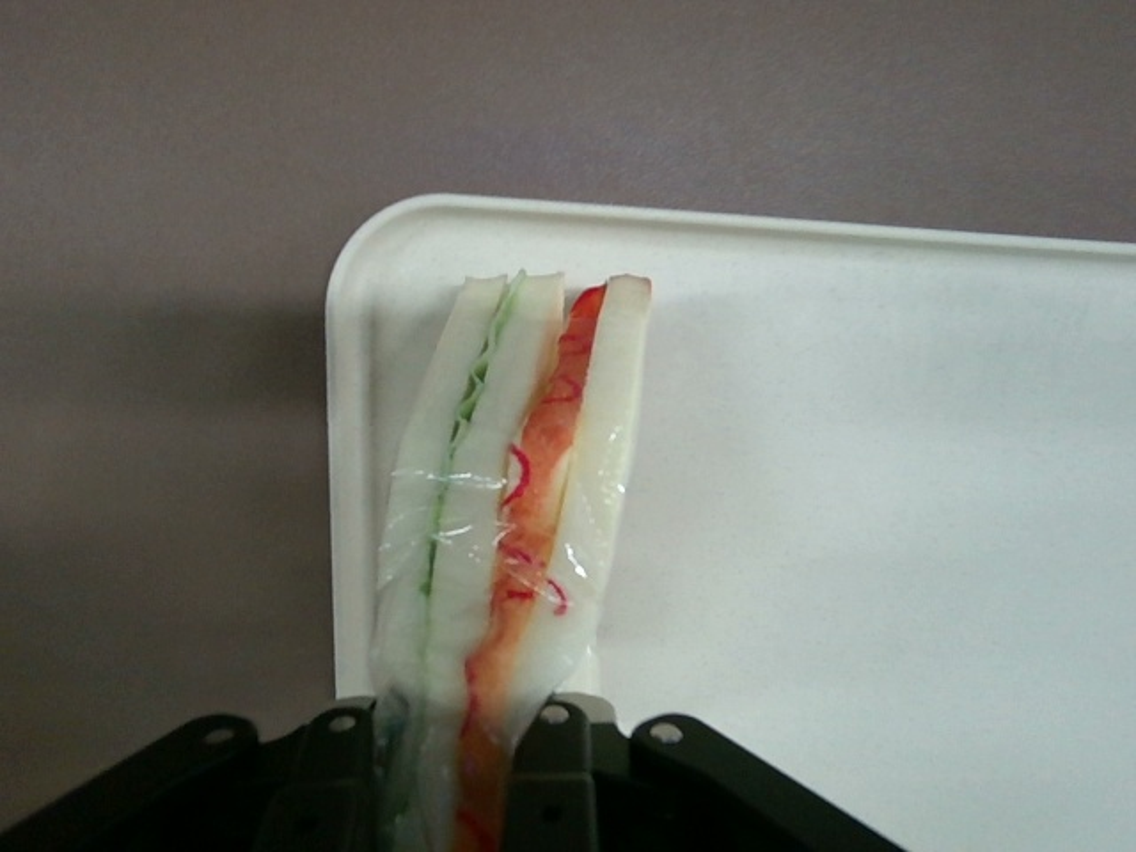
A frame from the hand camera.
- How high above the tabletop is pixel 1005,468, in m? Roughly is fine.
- 0.00 metres
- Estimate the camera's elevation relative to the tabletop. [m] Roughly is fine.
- 0.22 metres
